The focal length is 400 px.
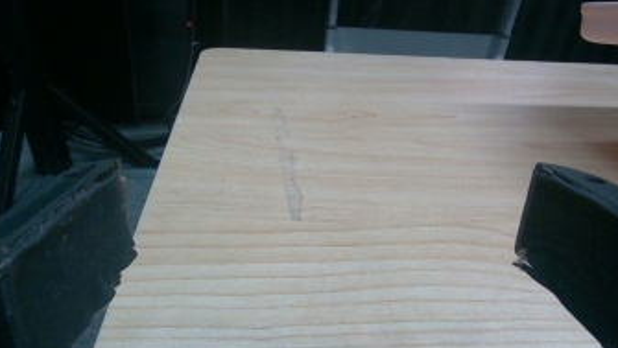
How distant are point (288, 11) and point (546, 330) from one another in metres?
1.42

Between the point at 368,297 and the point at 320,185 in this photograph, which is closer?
the point at 368,297

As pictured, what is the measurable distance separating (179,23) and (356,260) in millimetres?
1405

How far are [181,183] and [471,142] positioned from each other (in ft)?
0.90

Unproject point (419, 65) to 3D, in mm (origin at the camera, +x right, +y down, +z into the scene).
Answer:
(159, -158, 585)

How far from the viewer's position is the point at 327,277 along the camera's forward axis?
0.24m

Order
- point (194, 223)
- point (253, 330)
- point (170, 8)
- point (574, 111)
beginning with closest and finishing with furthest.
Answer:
point (253, 330) < point (194, 223) < point (574, 111) < point (170, 8)

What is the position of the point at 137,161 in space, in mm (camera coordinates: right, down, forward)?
(-542, -41, 1232)

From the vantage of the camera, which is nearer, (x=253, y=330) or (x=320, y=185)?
(x=253, y=330)

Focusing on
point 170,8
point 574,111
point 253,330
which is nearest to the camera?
point 253,330

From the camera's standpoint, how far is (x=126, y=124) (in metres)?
1.56

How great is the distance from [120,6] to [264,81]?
115.6 centimetres

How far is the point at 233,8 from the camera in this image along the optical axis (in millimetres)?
1417

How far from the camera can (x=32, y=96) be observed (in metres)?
0.98

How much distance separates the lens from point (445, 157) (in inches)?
14.48

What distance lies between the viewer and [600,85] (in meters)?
0.57

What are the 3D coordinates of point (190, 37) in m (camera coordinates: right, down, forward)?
(-0.438, -0.506, 1.443)

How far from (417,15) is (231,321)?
1524mm

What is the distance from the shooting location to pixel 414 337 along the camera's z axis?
21.0 cm

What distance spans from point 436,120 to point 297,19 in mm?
1178

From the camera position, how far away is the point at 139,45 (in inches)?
56.31

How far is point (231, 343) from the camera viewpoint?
0.647ft
